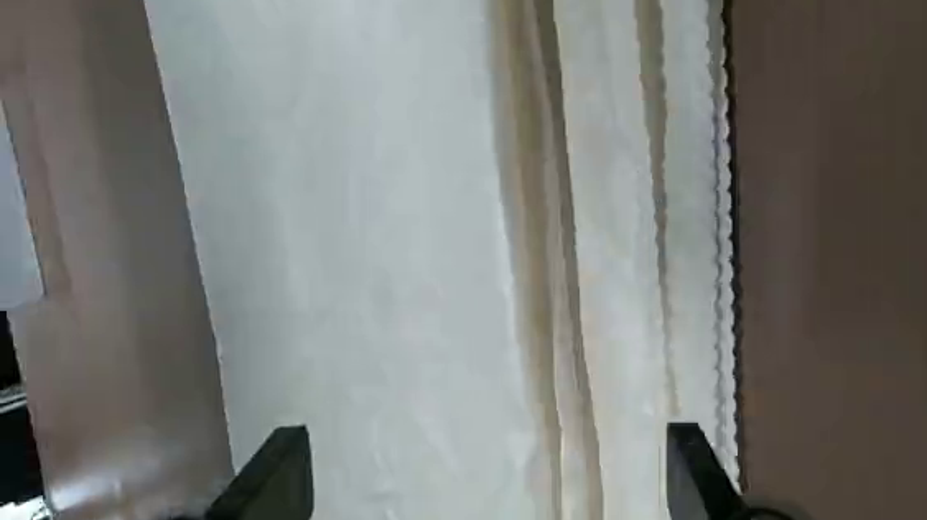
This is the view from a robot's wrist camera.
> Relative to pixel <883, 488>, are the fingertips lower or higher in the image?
higher
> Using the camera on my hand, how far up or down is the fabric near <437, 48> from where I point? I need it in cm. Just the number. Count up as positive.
10.6
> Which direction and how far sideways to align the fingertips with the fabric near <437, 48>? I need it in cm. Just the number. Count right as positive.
-2.8
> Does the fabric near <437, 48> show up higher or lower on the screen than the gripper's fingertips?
higher
